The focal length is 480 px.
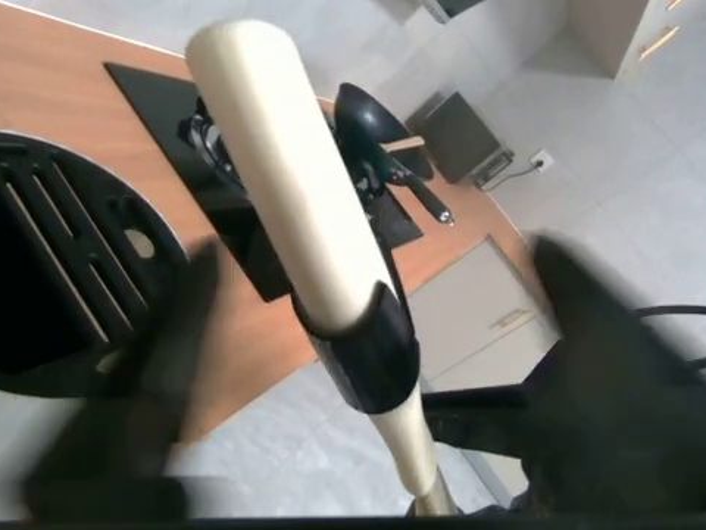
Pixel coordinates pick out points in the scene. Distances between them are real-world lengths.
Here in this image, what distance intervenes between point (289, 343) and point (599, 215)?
1.896m

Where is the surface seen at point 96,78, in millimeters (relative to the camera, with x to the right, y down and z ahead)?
(-349, -253, 636)

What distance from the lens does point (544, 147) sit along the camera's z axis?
2.131m

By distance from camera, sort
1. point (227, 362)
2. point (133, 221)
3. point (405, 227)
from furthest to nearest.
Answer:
point (405, 227), point (227, 362), point (133, 221)

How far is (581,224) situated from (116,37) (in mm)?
1971

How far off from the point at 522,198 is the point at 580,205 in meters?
0.245

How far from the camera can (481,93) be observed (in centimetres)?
213.0

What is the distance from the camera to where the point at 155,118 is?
68.1 centimetres

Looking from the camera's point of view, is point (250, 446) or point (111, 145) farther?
point (250, 446)

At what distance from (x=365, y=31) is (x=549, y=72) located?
124.4 centimetres

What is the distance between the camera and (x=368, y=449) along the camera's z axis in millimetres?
1845

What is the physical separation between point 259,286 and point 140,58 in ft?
1.447

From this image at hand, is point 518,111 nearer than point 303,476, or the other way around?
point 303,476

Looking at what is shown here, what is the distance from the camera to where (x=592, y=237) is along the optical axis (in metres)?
2.122

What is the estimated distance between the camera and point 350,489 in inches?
67.50

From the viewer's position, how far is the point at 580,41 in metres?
2.001

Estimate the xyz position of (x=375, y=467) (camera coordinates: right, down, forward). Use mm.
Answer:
(89, 783, 1827)

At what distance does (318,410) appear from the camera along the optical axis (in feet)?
5.898

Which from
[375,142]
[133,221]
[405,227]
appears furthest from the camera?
[405,227]

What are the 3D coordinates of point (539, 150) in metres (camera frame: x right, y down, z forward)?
(0.835, -0.512, 2.141)

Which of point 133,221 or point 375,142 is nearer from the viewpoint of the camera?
point 133,221

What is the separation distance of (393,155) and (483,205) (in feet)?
3.841

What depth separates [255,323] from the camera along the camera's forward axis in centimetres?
59.7
